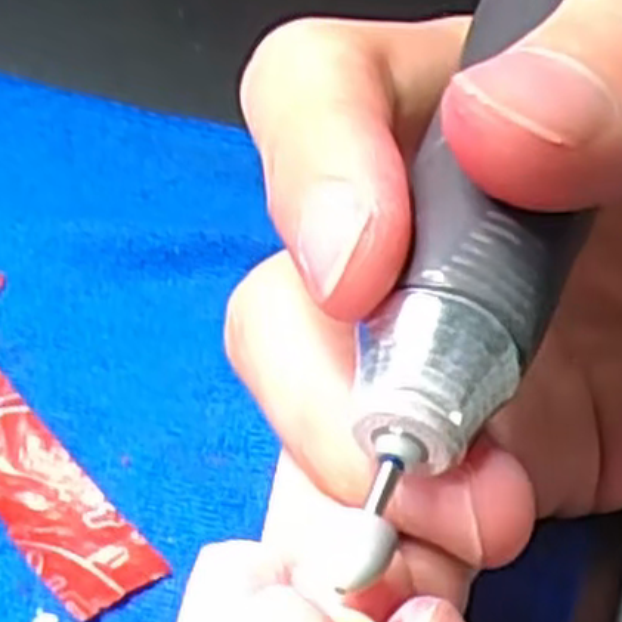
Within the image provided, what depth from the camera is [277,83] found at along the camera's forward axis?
0.144 meters

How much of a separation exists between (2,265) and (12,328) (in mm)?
16

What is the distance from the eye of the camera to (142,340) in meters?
0.216

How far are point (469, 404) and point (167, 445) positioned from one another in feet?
0.316

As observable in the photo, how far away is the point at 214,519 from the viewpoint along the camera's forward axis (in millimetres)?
184

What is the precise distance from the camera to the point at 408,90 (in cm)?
15.1

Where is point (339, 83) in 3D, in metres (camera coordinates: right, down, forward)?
(0.003, -0.027, 0.134)

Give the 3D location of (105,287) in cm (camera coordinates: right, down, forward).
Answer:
(-4.1, -0.4, 22.5)

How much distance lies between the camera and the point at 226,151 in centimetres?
26.1

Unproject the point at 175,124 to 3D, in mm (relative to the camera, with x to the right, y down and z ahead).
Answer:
(-32, -44, 268)

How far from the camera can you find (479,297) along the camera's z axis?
113mm

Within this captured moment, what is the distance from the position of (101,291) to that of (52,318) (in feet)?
0.038

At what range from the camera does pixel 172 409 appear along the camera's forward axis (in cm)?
20.3

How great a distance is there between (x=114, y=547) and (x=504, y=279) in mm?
92

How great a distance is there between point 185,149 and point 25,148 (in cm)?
3.7

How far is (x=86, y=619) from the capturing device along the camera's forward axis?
168 millimetres

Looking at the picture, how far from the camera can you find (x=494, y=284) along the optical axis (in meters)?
0.114
